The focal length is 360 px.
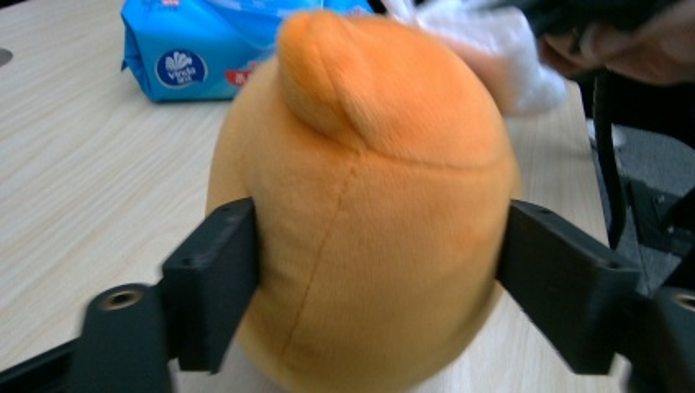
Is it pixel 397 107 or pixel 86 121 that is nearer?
pixel 397 107

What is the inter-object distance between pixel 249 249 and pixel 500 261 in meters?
0.07

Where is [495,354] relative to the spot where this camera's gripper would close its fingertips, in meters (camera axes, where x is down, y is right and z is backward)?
(0.068, 0.062, -0.056)

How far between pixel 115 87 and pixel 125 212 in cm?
14.5

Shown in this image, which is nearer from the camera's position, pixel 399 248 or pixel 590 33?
pixel 399 248

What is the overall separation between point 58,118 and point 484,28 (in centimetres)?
29.9

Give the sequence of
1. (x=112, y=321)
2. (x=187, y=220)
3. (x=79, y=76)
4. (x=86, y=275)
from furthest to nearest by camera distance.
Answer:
(x=79, y=76)
(x=187, y=220)
(x=86, y=275)
(x=112, y=321)

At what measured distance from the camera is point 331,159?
7.4 cm

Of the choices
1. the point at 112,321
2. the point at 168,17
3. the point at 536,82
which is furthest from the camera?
the point at 168,17

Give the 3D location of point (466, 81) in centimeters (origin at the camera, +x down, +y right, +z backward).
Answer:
(-2.7, 2.8, -8.4)

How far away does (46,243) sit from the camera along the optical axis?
19.1 centimetres

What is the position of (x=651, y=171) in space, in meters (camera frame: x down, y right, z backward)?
(-0.096, 1.128, -1.309)

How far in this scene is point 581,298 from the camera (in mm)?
70

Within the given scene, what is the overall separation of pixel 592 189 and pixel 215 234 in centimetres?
27.8

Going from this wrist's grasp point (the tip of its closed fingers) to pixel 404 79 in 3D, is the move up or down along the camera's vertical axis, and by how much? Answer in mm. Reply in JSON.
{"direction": "up", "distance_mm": 32}

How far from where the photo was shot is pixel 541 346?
174mm

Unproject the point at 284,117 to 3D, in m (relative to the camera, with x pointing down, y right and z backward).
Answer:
(-0.018, -0.014, -0.080)

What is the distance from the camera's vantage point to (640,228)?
1.11 meters

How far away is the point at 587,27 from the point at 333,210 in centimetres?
12.4

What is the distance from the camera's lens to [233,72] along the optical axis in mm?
271

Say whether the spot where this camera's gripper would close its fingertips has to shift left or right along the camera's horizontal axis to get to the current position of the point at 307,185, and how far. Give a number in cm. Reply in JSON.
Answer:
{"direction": "left", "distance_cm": 1.8}

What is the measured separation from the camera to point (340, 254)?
3.00 inches

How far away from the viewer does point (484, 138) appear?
0.271ft

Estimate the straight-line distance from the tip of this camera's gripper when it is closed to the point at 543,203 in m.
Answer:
0.18

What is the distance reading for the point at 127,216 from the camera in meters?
0.21

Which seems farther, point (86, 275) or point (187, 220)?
point (187, 220)

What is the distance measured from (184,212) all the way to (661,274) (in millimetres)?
1290
